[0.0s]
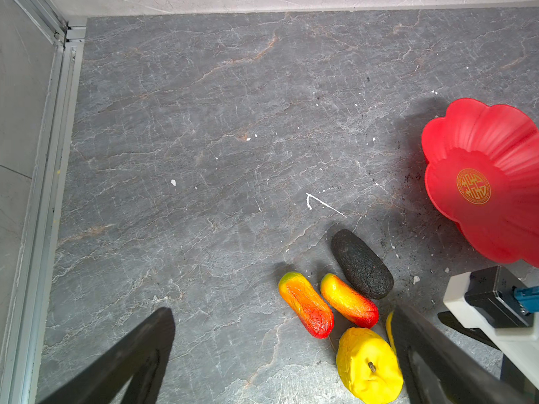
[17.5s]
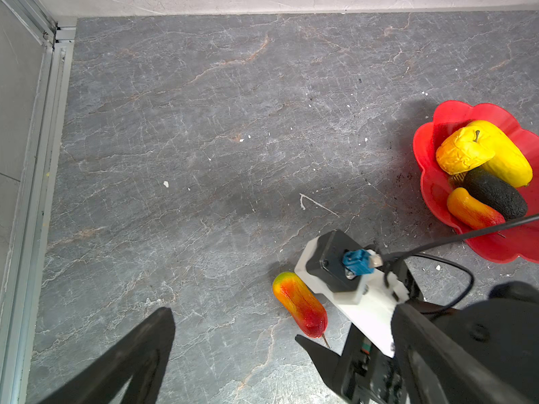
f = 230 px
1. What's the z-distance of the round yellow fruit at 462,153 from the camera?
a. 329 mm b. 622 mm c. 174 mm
a. 329 mm
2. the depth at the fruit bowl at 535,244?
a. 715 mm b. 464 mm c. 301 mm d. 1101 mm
c. 301 mm
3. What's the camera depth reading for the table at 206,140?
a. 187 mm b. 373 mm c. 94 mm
b. 373 mm
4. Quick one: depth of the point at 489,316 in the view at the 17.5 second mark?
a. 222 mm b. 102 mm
b. 102 mm
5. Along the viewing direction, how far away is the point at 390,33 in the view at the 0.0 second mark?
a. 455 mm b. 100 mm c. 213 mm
a. 455 mm
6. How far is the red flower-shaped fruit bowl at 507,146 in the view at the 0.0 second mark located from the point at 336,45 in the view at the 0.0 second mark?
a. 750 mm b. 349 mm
b. 349 mm
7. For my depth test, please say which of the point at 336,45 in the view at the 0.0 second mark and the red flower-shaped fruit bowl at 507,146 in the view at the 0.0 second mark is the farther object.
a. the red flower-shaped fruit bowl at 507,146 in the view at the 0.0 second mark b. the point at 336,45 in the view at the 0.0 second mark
b. the point at 336,45 in the view at the 0.0 second mark
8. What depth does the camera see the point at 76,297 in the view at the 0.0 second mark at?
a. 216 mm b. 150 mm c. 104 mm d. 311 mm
d. 311 mm
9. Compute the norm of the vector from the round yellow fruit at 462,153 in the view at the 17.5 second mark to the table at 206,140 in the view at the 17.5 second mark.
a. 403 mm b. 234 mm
a. 403 mm
